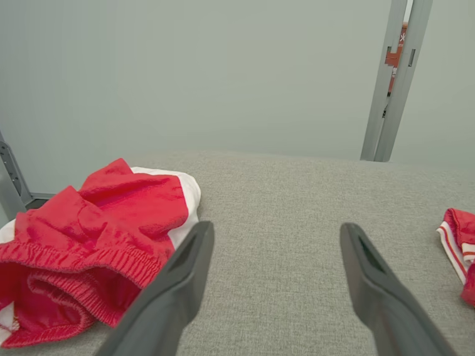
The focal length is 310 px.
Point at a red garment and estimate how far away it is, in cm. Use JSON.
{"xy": [59, 277], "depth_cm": 18.6}
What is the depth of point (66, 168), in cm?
86.1
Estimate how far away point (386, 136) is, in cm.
75.3
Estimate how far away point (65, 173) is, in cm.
87.1
